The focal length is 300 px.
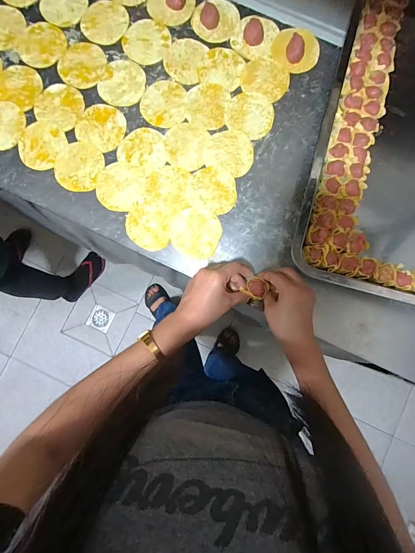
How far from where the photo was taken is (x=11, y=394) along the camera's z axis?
1.243m

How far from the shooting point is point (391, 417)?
1.212 meters

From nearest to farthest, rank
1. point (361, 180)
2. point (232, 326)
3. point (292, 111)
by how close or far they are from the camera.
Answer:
point (361, 180) → point (292, 111) → point (232, 326)

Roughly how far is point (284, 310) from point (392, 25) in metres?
0.510

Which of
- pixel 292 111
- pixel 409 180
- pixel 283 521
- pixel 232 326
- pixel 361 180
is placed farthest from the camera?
pixel 232 326

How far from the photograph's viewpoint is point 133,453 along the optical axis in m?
0.190

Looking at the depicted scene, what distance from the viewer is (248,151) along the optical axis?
50.2 centimetres

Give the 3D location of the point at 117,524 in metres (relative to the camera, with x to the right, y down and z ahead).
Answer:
(-0.047, 0.131, 0.157)

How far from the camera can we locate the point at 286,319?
398 millimetres

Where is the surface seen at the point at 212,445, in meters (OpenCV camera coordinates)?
(0.004, 0.118, 0.208)

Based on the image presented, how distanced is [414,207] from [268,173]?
63.9cm

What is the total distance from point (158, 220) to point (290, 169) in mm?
238

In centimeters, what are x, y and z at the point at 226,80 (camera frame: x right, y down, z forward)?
(3.3, -34.0, 51.7)

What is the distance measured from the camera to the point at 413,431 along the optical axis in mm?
1187

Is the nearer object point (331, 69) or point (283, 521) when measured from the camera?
point (283, 521)

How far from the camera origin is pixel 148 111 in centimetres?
51.0

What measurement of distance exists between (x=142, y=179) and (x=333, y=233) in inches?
12.59

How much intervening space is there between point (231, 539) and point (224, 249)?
376 mm

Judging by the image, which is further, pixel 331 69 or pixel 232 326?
pixel 232 326

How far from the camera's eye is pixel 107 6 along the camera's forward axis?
523 millimetres

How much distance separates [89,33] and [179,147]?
26.0 centimetres

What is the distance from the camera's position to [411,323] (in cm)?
47.9

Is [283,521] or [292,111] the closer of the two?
[283,521]
